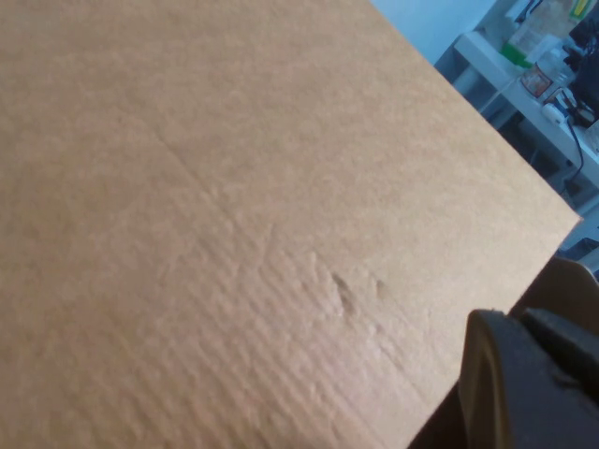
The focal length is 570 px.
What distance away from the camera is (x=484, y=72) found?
1045 millimetres

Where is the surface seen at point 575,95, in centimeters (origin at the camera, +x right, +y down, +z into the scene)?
(54.4, -26.8, 114.3)

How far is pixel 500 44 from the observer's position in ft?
3.559

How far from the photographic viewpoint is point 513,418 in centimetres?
7.8

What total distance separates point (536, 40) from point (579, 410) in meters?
1.097

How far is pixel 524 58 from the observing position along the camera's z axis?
1059 mm

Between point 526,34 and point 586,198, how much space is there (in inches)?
12.77

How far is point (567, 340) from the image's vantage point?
100mm

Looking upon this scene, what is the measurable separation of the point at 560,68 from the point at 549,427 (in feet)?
3.598

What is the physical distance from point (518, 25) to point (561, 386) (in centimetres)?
114.5

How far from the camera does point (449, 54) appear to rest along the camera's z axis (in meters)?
1.085

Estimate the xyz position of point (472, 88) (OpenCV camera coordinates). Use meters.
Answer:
(0.333, -0.278, 1.119)

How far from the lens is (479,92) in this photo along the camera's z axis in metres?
1.107

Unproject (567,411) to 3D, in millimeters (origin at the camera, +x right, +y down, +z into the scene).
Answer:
(37, 25, 80)

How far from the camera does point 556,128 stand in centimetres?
101.8

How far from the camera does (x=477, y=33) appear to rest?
107.7 cm
